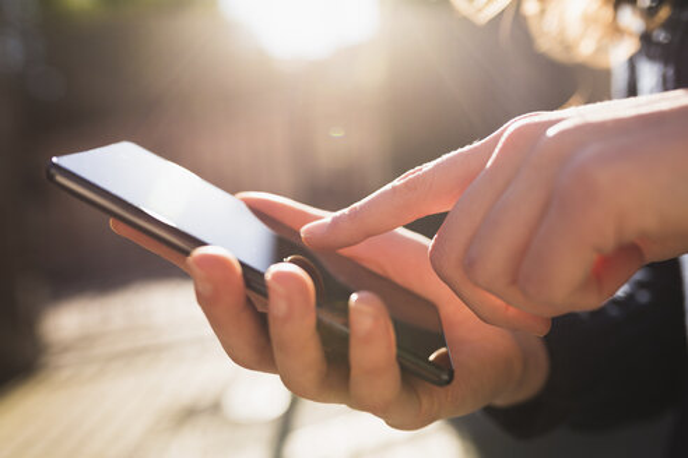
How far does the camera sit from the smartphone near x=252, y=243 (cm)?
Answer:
22.2
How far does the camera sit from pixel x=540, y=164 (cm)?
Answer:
15.0
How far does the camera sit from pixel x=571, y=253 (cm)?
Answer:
14.6
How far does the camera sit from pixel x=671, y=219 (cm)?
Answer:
14.5
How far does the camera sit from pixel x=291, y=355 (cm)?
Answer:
18.8
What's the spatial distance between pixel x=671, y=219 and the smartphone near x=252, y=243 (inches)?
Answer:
5.1
